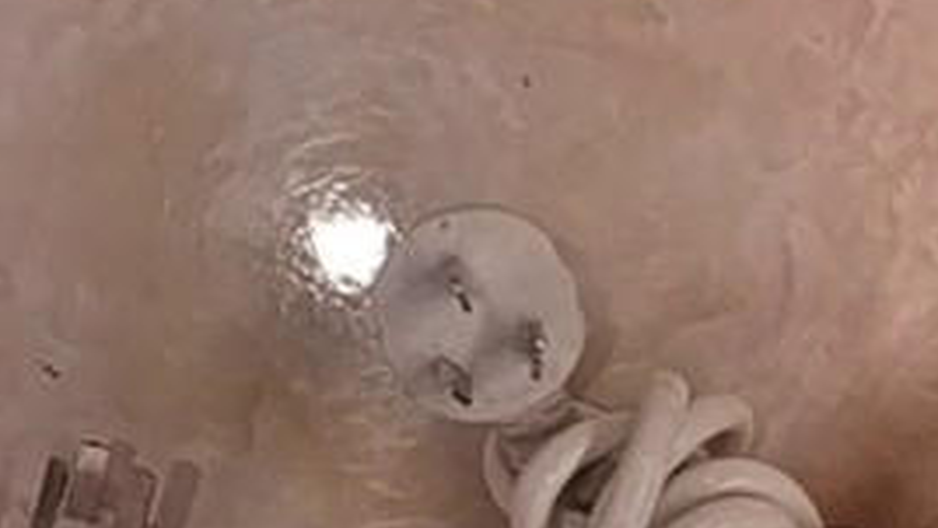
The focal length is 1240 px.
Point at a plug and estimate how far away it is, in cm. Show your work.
Pixel: (481, 319)
Opposite edges: (452, 210), (506, 424)
Apparent size = sqrt((506 - 452)**2 + (424 - 210)**2) = 221 px
Physical size ~ 3.6 cm
Depth = focal length * physical size / apparent size = 1240 * 3.6 / 221 = 20.2 cm
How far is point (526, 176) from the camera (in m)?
0.242
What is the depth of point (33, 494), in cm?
24.4
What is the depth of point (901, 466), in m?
0.232
